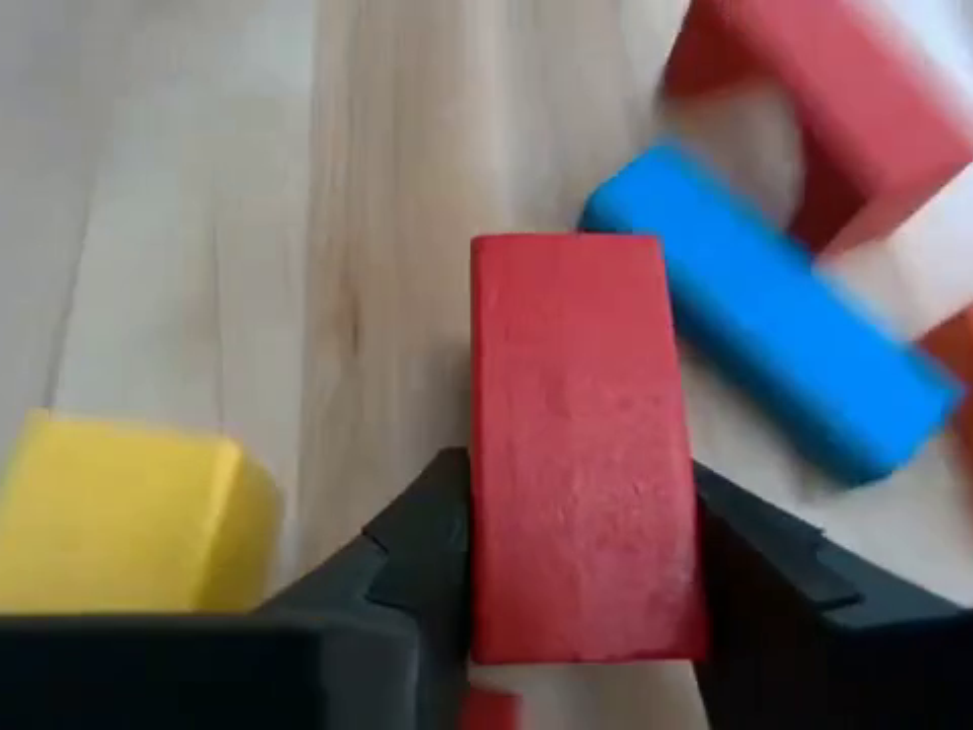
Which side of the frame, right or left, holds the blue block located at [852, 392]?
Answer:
Right.
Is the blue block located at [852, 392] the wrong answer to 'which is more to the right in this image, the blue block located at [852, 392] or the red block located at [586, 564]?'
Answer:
No.
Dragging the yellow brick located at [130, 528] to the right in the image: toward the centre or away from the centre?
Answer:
Toward the centre.
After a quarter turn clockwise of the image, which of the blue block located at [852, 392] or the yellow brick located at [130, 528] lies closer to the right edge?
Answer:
The blue block.
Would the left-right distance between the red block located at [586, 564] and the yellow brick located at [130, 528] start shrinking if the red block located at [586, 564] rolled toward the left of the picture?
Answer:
Yes.
